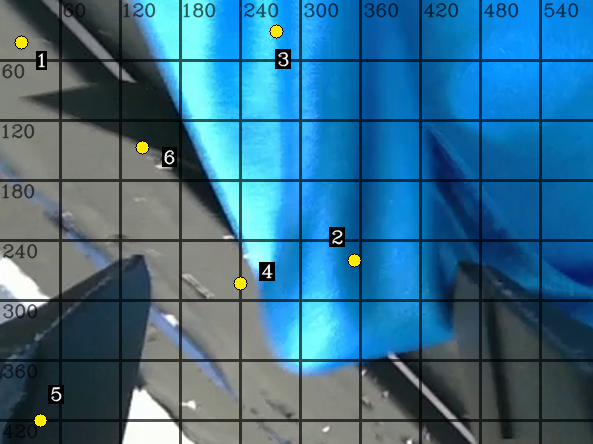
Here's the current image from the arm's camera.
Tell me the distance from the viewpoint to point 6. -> 20.3 centimetres.
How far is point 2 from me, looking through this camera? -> 14.9 centimetres.
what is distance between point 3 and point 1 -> 10.6 centimetres.
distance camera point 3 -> 13.4 centimetres.
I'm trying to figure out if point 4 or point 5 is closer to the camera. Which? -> Point 5.
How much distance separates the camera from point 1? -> 20.3 centimetres.
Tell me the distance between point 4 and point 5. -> 13.0 centimetres.
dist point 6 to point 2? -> 8.6 centimetres.
